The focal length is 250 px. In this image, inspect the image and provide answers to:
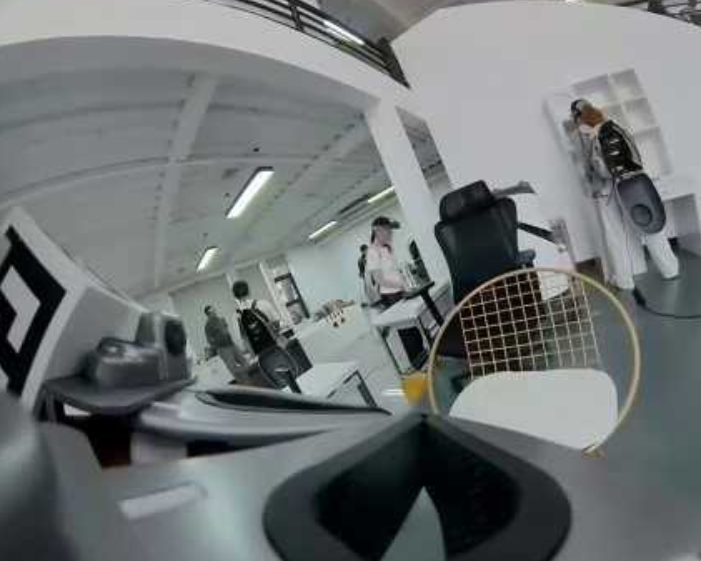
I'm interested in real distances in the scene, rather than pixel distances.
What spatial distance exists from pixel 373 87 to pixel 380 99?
134 mm

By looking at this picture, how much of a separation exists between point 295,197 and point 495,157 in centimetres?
337.8

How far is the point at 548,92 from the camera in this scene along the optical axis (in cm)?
165.8

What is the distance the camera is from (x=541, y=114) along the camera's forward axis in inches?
70.36

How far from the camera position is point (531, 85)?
5.779ft

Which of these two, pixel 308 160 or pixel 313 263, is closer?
pixel 308 160

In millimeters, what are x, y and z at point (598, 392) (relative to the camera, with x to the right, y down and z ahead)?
(512, 243, 335)

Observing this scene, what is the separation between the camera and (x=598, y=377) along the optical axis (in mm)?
369

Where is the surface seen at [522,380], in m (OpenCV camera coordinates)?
(0.449, 0.275, 0.539)

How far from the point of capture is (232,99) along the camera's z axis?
73.91 inches

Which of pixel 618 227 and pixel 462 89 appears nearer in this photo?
pixel 618 227

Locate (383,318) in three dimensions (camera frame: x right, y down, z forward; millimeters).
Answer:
(257, 304, 1980)

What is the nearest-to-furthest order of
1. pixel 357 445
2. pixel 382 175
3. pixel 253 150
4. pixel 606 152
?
pixel 357 445, pixel 606 152, pixel 253 150, pixel 382 175

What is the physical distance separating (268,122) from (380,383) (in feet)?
9.514

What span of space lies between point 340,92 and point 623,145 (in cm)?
216.0

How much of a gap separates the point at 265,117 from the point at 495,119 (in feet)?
7.736

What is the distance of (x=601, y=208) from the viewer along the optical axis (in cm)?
117.3

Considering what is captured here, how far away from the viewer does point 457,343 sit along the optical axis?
41.59 inches

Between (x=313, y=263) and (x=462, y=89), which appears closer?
(x=462, y=89)

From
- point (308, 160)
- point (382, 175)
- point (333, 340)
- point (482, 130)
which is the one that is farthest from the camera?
point (382, 175)

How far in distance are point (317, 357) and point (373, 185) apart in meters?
3.497

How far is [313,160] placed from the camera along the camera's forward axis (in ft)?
11.689

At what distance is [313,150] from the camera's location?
3277 mm
